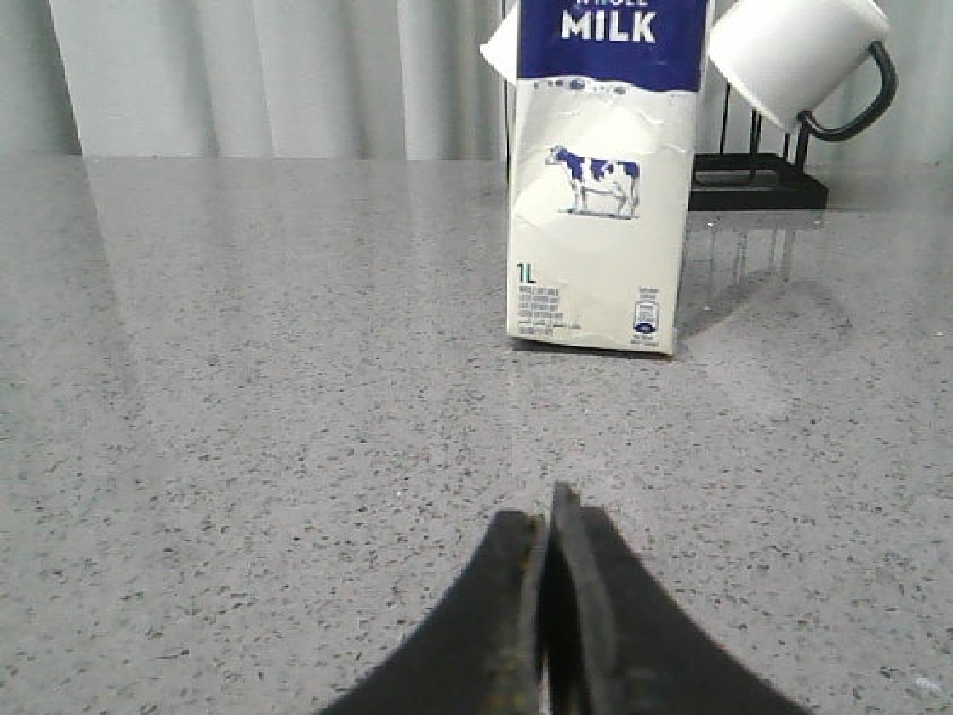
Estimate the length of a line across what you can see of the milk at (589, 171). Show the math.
True size ≈ 7.0 cm
Edges: (513, 167), (690, 177)
Size in pixels = sqrt((690 - 513)^2 + (177 - 167)^2) = 177 px
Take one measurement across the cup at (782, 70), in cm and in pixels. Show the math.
True size ≈ 10.7 cm
Edges: (720, 70), (894, 70)
Size in pixels = 894 - 720 = 174 px
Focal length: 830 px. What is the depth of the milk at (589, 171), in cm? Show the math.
Distance from the camera = focal length * true size / size in pixels = 830 * 7.0 / 177 = 32.8 cm
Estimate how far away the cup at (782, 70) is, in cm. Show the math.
Distance from the camera = focal length * true size / size in pixels = 830 * 10.7 / 174 = 51.0 cm
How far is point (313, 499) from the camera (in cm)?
26.6
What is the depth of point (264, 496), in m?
0.27
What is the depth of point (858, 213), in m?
0.58
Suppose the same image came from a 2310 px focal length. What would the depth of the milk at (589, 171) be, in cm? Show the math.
Distance from the camera = focal length * true size / size in pixels = 2310 * 7.0 / 177 = 91.4 cm
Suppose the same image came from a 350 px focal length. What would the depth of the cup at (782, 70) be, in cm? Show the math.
Distance from the camera = focal length * true size / size in pixels = 350 * 10.7 / 174 = 21.5 cm
